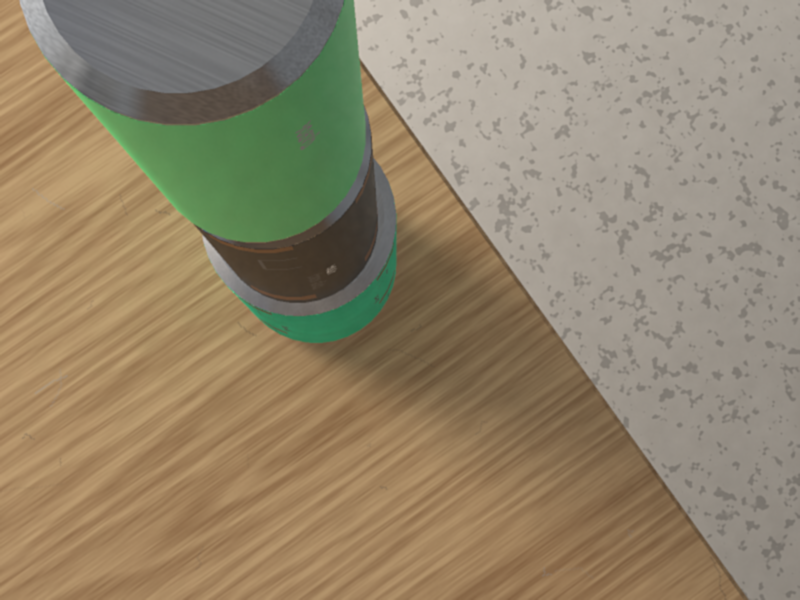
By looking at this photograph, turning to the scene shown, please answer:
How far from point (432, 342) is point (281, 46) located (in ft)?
1.285

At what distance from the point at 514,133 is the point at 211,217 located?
99.6cm

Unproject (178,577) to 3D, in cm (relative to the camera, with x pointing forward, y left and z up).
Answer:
(60.7, 9.0, -11.3)

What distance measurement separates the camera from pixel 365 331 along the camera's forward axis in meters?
0.618

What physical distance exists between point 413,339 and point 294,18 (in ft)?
1.284

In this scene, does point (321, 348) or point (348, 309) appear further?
point (321, 348)

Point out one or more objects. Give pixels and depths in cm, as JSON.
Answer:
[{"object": "can", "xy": [221, 101], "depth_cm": 23.2}]

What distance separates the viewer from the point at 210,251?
50.1cm

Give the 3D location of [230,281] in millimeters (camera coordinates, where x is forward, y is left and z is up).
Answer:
(499, 57, 6)

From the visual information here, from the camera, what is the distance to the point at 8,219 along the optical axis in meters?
0.623

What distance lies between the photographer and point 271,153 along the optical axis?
0.879 ft

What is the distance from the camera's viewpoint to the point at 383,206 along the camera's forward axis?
0.500m

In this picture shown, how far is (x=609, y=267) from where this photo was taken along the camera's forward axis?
4.238 ft

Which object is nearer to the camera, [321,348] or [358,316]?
[358,316]

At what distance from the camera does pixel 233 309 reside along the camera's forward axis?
0.619 metres

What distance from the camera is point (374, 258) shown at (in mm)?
498

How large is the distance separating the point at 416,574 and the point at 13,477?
0.170 metres

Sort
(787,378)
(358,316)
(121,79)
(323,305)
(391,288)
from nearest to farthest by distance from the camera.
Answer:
(121,79), (323,305), (358,316), (391,288), (787,378)
